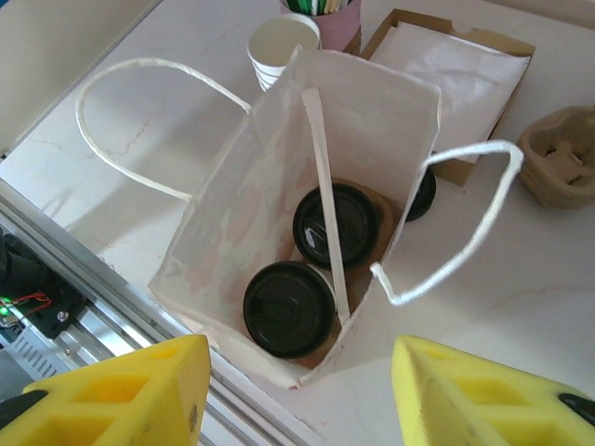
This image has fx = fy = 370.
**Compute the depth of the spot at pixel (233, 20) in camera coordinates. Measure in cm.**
68.8 cm.

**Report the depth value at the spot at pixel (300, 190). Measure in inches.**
16.5 in.

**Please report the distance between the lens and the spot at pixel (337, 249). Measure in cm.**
35.1 cm.

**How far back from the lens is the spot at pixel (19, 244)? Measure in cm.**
57.0 cm.

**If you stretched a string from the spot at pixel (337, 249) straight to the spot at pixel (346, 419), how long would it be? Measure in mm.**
203 mm.

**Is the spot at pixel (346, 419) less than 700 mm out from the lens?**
Yes.

